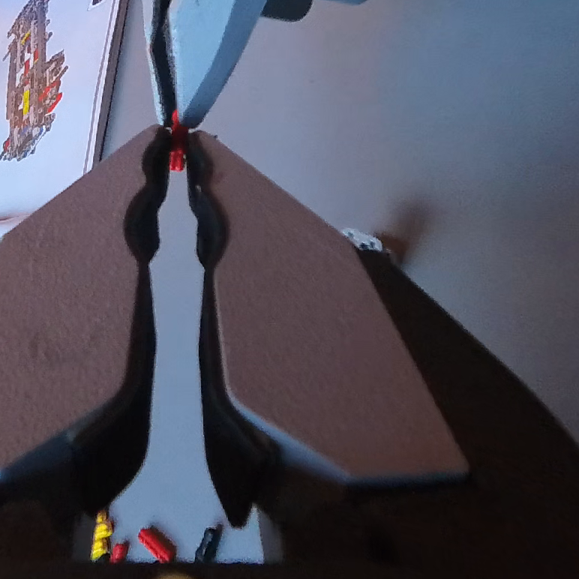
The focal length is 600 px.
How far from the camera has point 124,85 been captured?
311mm

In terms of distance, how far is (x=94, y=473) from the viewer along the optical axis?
72 millimetres

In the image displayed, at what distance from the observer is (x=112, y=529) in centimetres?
23.4

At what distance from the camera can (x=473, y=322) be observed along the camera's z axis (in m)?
0.192

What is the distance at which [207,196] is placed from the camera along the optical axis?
10.6 cm

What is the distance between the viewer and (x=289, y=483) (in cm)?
7.3

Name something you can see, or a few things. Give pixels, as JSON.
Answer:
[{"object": "small red pin", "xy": [175, 149]}]

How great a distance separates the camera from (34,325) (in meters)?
0.078
